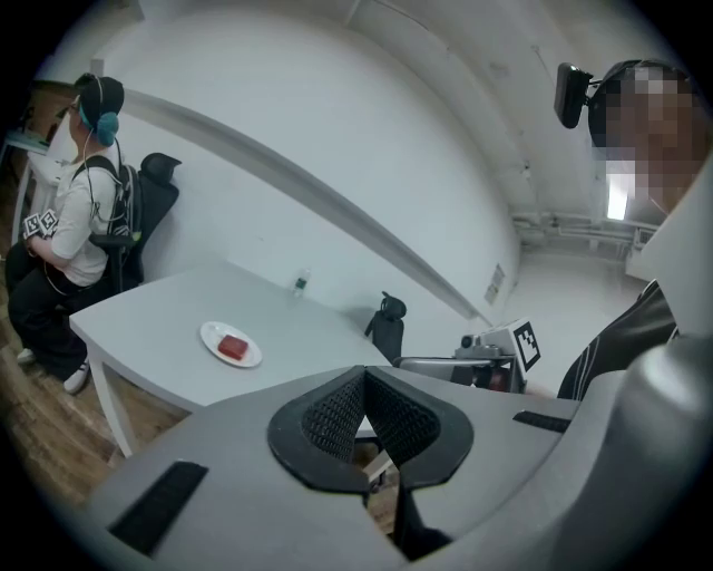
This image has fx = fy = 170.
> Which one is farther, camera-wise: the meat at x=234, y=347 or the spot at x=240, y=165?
spot at x=240, y=165
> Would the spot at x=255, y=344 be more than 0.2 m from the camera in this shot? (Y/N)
Y.
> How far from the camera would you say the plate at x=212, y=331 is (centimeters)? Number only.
32.2
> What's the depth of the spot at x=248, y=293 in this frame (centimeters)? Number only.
65.9
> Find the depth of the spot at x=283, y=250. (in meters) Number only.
1.010
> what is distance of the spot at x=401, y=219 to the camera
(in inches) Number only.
44.4
